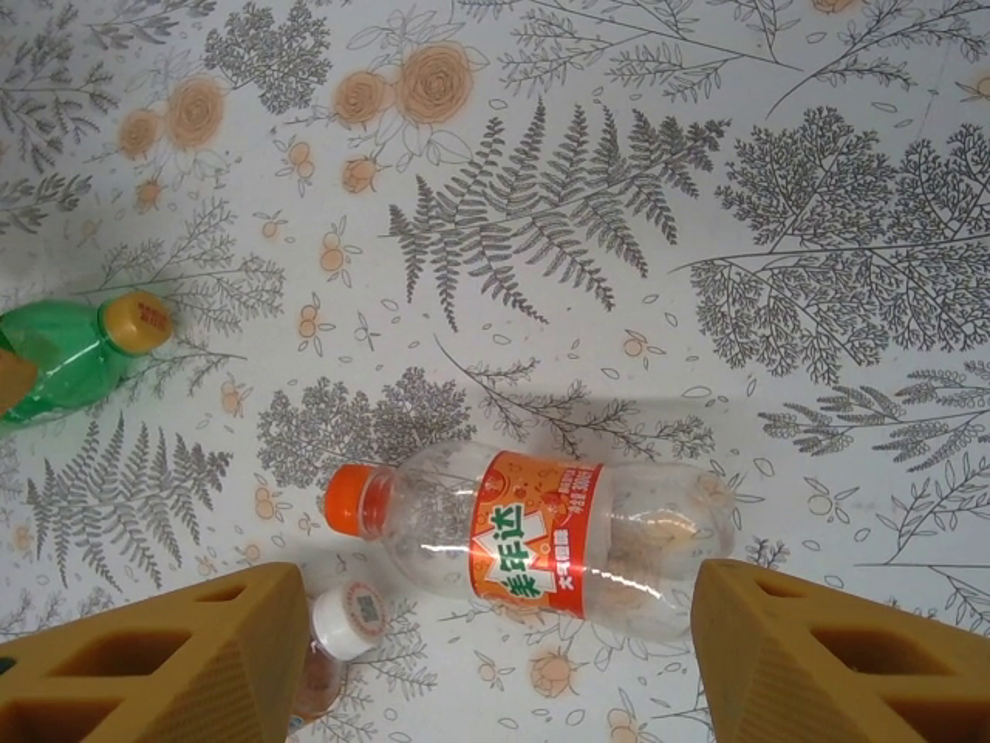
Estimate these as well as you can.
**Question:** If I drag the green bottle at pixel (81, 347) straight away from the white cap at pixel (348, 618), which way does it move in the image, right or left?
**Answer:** left

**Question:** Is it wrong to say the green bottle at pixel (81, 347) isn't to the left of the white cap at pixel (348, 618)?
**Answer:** yes

